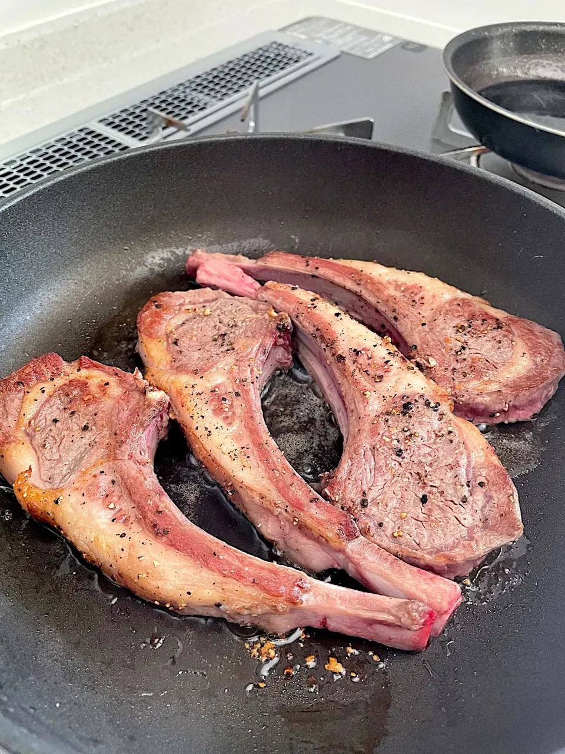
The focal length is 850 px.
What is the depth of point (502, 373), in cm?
29.2
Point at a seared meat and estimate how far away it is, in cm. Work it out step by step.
Pixel: (240, 439)
Endpoints: (156, 298), (433, 632)
Apparent span = √((433 - 156)² + (632 - 298)²) = 434 px
True span ≈ 14.0 cm
Distance = focal length × true span / apparent span = 850 × 14.0 / 434 = 27.4 cm
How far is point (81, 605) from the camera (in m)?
0.251
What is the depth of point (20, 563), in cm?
25.7
